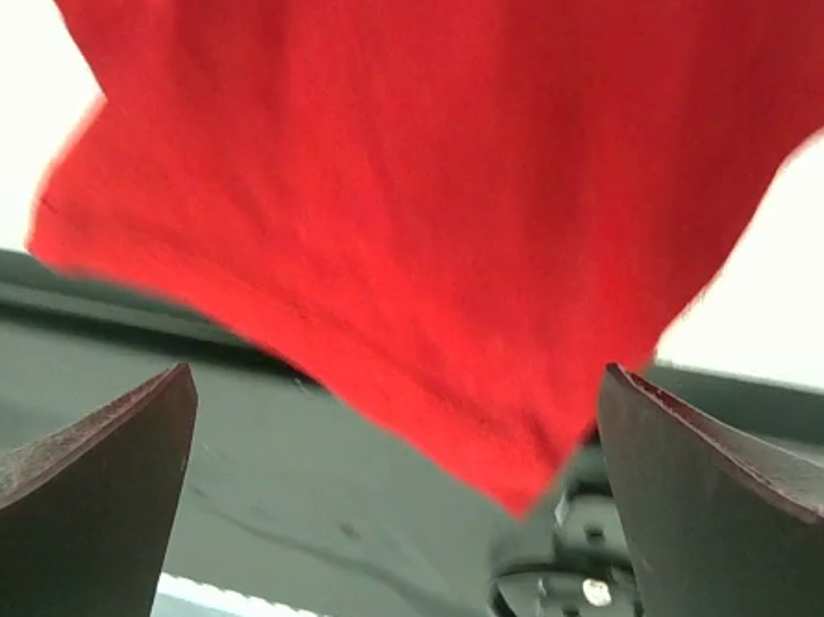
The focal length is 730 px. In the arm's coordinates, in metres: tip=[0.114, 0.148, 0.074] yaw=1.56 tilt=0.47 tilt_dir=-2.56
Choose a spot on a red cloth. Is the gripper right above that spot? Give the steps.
Red cloth: at (456, 100)
Spot straight below the gripper: (452, 262)
Gap right in the picture ≈ 0.001 m
Gap up in the picture ≈ 0.045 m
Picture right, in the arm's axes = (cos(yaw), sin(yaw)) = (cos(1.56), sin(1.56)) = (0.011, 1.000)
Picture up, in the arm's axes = (-sin(yaw), cos(yaw)) = (-1.000, 0.011)
Move = gap right × picture right + gap up × picture up = 0.001 × (0.011, 1.000) + 0.045 × (-1.000, 0.011) = (-0.045, 0.001) m
Goal = tip + move = (0.114, 0.148) + (-0.045, 0.001) = (0.069, 0.149) m
Distance to move = √((-0.045)² + 0.001²) = 0.045 m
Lined up (within 0.02 m)? 0.045 ≥ 0.02, so no
